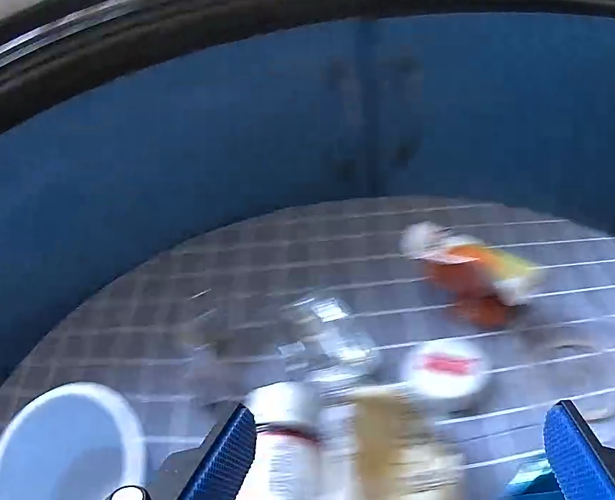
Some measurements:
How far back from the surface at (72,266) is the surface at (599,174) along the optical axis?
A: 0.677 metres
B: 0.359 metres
B
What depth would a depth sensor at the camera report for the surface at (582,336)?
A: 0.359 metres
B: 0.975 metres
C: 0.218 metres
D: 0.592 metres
C
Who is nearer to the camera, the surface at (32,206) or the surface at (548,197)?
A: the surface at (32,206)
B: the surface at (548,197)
A
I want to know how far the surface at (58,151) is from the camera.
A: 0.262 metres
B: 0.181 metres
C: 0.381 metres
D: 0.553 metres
A
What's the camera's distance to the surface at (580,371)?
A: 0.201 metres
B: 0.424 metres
A
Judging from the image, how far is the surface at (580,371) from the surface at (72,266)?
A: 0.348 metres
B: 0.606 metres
A
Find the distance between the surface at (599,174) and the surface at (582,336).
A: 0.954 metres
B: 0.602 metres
B
